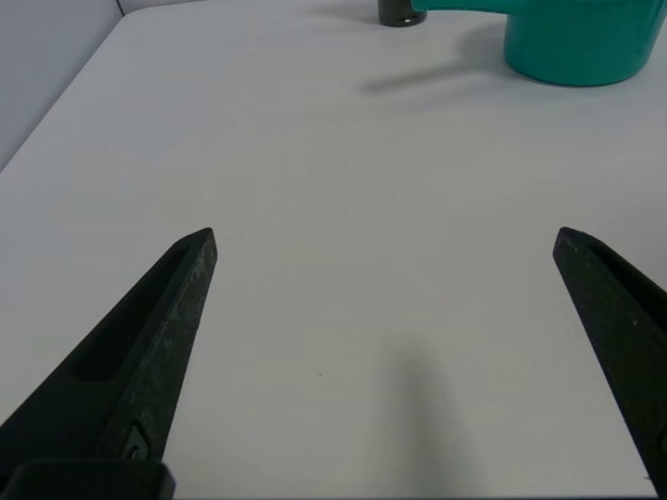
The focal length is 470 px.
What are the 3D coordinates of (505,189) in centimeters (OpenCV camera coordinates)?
(9.8, -3.5, 26.1)

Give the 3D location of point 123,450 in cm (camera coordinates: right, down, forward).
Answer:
(-3.2, 3.1, 7.1)

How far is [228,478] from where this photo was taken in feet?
0.554

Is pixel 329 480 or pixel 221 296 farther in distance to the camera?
pixel 221 296

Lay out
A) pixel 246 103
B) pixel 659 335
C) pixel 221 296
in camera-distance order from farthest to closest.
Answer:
pixel 246 103, pixel 221 296, pixel 659 335

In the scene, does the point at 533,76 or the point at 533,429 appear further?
the point at 533,76

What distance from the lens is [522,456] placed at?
0.160 metres

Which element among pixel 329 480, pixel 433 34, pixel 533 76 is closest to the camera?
pixel 329 480

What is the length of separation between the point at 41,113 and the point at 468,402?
0.413 meters

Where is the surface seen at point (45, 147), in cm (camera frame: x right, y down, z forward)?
(-22.0, -7.8, 35.8)

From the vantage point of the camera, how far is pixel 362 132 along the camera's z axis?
320 millimetres

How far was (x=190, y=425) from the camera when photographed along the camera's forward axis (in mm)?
185

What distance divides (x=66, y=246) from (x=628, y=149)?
0.339m

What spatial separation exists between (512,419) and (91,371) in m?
0.147

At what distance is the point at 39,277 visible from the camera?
257 mm

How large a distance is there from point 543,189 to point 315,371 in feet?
0.539

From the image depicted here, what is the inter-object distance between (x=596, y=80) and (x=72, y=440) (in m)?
0.371

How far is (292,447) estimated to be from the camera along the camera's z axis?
17.4 centimetres

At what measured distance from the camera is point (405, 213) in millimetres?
257

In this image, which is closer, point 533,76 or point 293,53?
point 533,76

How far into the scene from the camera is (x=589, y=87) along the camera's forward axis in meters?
0.327

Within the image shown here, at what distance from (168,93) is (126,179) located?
123 millimetres

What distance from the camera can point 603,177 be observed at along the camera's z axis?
10.14 inches
